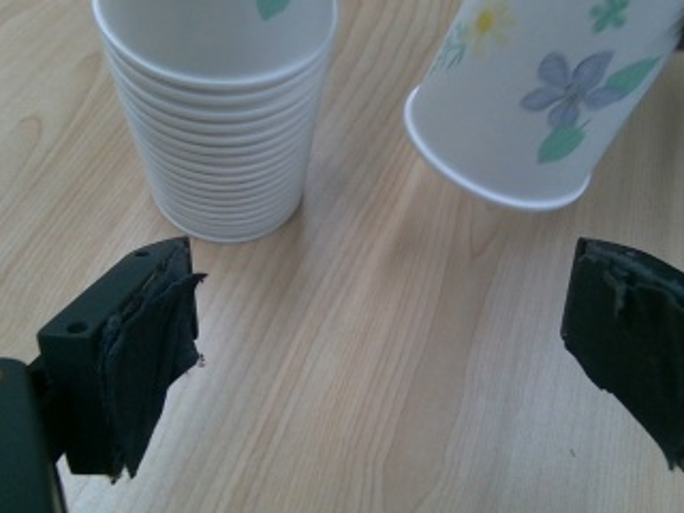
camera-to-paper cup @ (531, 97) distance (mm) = 127
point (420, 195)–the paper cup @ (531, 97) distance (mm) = 113
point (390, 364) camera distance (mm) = 198
